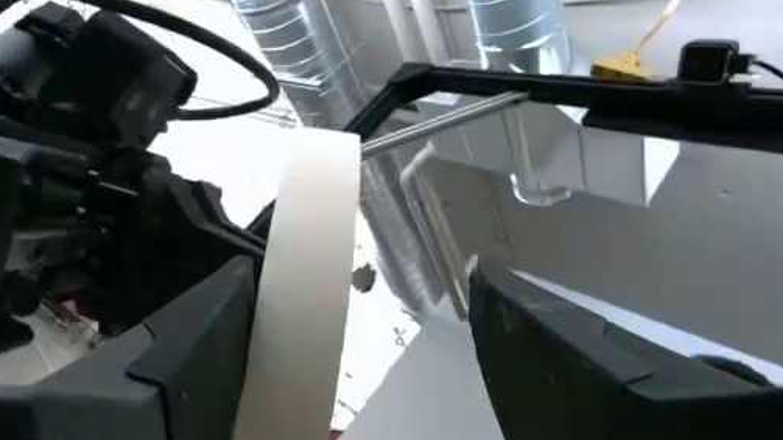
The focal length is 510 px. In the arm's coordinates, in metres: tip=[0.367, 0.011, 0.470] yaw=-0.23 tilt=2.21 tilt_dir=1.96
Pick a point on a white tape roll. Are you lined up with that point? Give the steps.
White tape roll: pixel (291, 299)
Going straight down, the gripper lands at: (315, 348)
Error right in the picture ≈ -0.009 m
Error up in the picture ≈ -0.004 m
Picture right, in the arm's axes = (cos(yaw), sin(yaw)) = (cos(-0.23), sin(-0.23)) = (0.974, -0.228)
Picture up, in the arm's axes = (-sin(yaw), cos(yaw)) = (0.228, 0.974)
Move = error right × picture right + error up × picture up = -0.009 × (0.974, -0.228) + (-0.004) × (0.228, 0.974) = (-0.010, -0.002) m
New position = tip + move = (0.367, 0.011) + (-0.010, -0.002) = (0.357, 0.009) m
Length of the move = √((-0.010)² + (-0.002)²) = 0.010 m
Lined up (within 0.02 m)? 0.010 < 0.02, so yes
